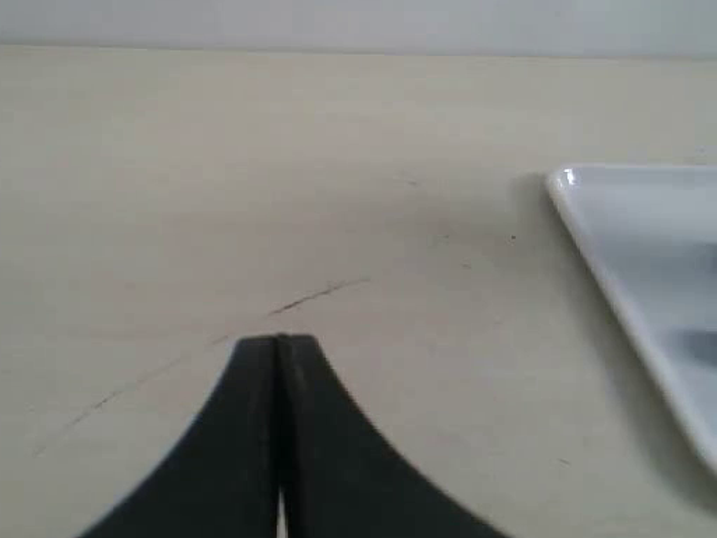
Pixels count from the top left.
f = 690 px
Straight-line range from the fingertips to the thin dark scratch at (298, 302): 267 mm.
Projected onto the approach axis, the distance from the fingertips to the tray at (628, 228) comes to 307 mm.
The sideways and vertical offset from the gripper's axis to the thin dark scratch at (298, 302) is 16 mm to the right and 115 mm down.
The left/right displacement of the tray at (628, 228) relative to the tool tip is 227 mm to the right.
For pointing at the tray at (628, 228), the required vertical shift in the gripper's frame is down.
